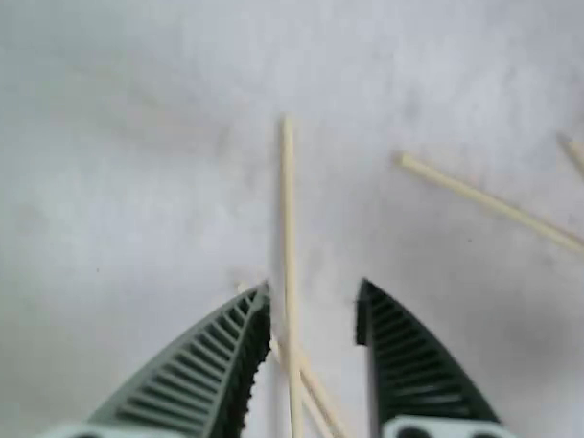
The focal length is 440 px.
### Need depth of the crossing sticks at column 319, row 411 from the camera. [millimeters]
214 millimeters

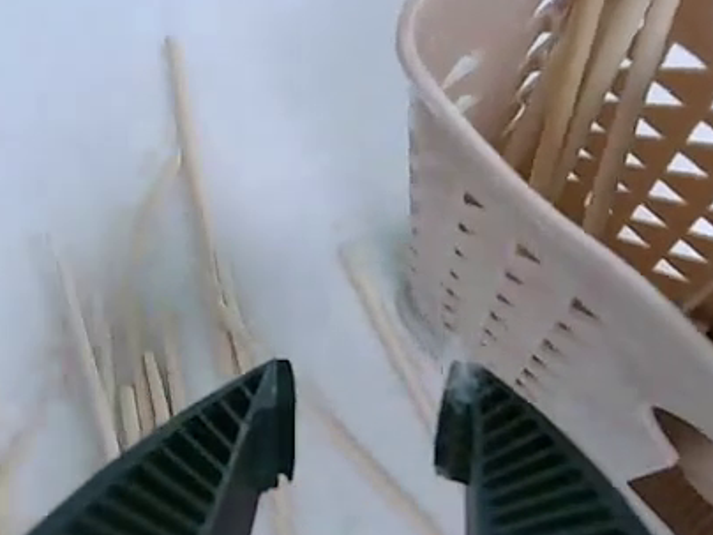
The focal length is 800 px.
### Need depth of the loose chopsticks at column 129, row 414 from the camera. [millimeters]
282 millimeters

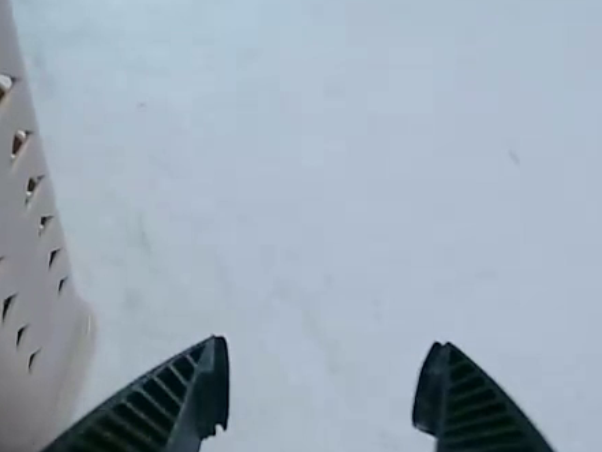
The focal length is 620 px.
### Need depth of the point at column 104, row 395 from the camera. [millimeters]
213 millimeters

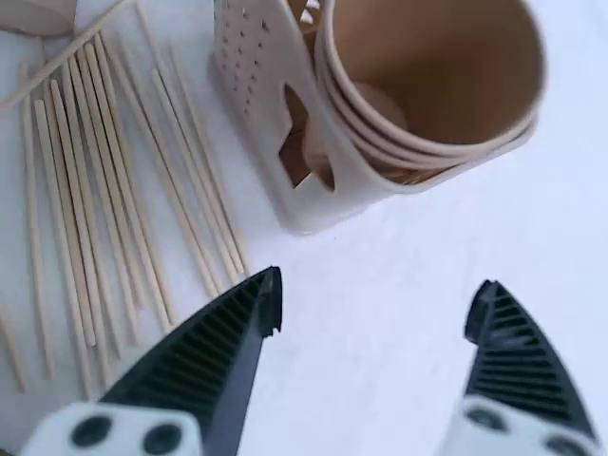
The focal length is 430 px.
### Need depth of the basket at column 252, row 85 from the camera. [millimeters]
237 millimeters

